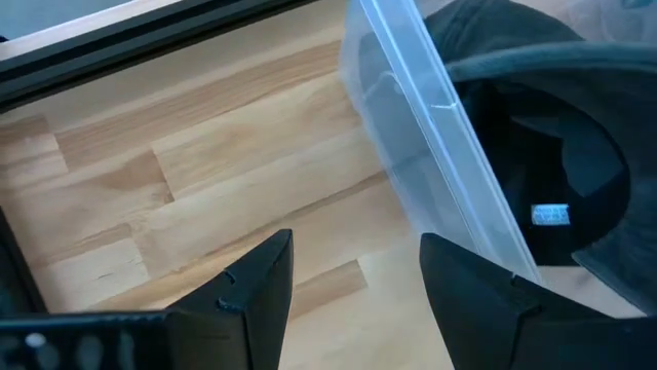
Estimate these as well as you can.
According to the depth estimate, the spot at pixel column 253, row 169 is 25.3 cm from the camera.
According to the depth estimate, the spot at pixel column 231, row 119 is 25.3 cm from the camera.
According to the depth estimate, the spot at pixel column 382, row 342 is 25.6 cm from the camera.
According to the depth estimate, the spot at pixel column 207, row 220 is 24.6 cm from the camera.
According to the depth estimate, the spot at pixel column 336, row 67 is 26.6 cm from the camera.
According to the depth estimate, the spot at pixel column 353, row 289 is 25.6 cm from the camera.
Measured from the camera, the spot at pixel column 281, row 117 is 25.8 cm away.
